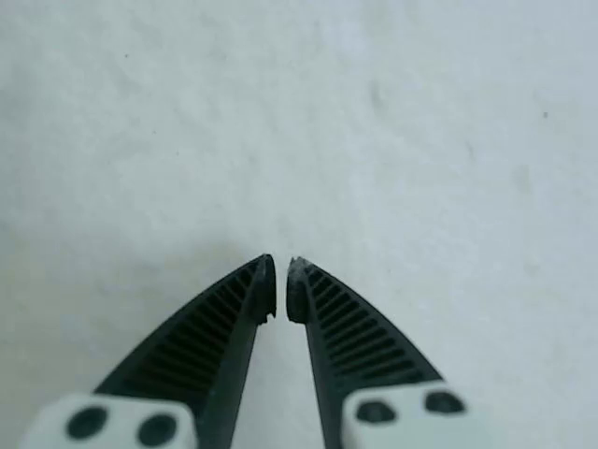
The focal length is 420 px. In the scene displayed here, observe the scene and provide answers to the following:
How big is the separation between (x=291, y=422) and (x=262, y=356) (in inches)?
1.06

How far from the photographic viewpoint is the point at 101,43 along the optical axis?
6.56 inches

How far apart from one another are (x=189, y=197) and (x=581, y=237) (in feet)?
0.593

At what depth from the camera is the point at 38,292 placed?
14.9cm

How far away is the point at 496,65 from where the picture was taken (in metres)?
0.206

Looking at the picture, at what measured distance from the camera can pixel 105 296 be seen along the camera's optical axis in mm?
153

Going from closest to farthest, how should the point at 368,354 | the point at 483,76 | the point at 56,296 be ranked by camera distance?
1. the point at 368,354
2. the point at 56,296
3. the point at 483,76

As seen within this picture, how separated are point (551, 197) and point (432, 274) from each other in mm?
73

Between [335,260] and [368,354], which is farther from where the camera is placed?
[335,260]

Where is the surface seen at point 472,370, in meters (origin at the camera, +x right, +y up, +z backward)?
(0.070, -0.062, -0.180)

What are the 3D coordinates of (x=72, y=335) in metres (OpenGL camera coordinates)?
(-0.083, -0.039, -0.149)

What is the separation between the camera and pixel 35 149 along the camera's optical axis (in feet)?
0.511

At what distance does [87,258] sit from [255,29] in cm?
11.5

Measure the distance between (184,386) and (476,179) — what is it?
6.23 inches

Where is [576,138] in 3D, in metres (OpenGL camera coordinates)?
(0.132, 0.042, -0.209)

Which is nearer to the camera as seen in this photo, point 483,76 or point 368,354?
point 368,354

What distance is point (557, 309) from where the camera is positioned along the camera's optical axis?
193mm

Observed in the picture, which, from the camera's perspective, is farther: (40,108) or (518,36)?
(518,36)

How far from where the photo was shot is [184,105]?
0.170m

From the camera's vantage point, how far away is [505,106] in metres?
0.203

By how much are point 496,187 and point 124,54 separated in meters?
0.170

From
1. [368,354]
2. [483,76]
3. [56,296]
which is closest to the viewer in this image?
[368,354]

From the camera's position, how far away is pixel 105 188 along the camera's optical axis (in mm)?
159
